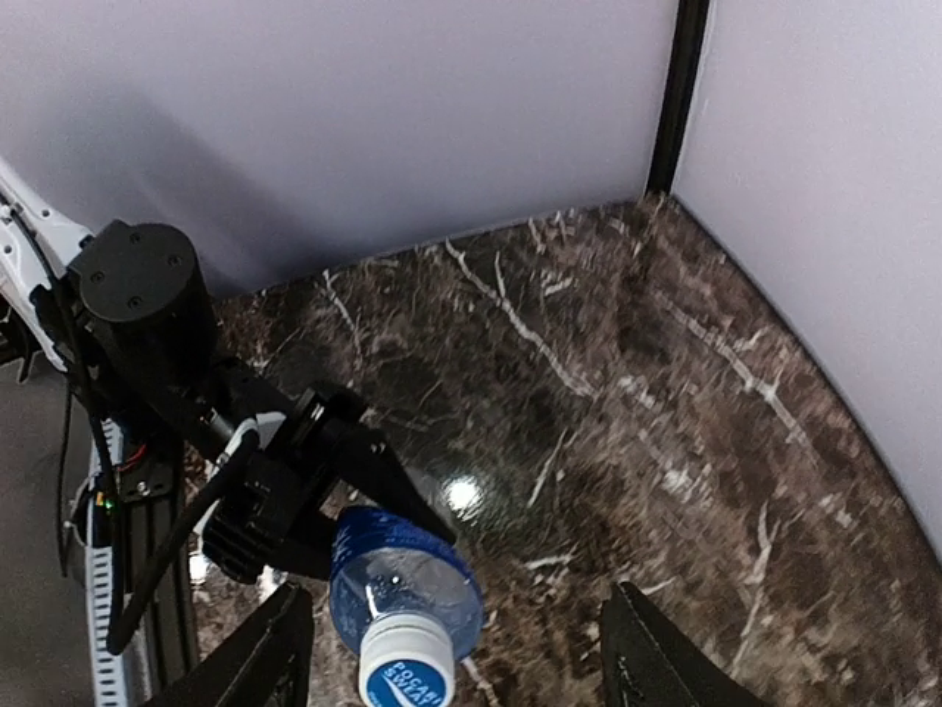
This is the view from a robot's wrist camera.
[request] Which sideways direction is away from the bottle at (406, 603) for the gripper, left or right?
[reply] right
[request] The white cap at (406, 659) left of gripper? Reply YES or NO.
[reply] YES
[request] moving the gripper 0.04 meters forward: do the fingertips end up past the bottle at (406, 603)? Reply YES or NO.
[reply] NO
